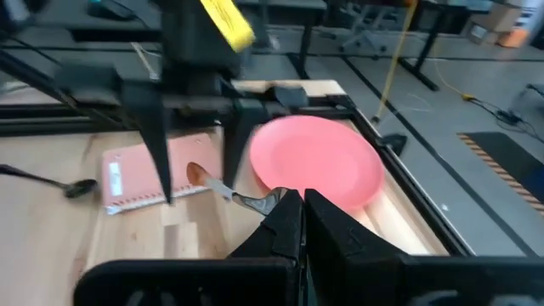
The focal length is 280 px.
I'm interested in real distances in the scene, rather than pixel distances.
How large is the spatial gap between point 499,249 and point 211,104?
190.8 cm

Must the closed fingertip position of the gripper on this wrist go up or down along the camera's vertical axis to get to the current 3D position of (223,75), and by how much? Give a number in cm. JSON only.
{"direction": "up", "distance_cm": 7.7}

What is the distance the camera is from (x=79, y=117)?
503mm

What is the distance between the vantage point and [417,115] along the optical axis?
2.44 metres

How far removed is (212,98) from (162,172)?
69mm

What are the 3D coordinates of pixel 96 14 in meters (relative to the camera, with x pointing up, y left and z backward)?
(0.369, 0.484, -0.730)

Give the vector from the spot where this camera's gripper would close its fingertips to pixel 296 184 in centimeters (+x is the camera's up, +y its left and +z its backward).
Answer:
(-3.7, -2.2, -36.9)

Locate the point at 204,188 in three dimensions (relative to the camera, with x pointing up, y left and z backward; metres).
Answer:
(-0.057, 0.116, -0.438)

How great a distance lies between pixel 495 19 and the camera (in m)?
4.05

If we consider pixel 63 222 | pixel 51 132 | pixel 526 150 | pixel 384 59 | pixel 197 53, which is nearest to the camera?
pixel 197 53

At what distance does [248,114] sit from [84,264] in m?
0.29

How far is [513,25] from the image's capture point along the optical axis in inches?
159.90

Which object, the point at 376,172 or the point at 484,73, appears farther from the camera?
the point at 484,73

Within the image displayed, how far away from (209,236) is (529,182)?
2.50m

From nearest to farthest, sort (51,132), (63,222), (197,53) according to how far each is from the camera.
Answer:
(197,53), (63,222), (51,132)

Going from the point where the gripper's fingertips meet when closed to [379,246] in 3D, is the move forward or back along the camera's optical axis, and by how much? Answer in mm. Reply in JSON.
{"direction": "back", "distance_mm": 46}

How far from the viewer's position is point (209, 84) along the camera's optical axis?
0.21 m

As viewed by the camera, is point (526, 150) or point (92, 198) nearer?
point (92, 198)

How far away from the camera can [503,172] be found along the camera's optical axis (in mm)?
2017

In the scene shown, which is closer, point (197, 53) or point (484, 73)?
point (197, 53)

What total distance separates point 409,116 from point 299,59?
1.11m

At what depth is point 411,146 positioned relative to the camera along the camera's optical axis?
208.9 cm

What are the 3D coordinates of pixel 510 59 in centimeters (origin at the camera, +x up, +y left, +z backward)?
(131.9, -333.1, -391.4)

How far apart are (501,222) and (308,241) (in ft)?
6.92

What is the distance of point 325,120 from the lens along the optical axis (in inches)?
23.60

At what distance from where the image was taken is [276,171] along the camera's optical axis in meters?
0.49

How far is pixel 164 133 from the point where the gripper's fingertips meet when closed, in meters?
0.14
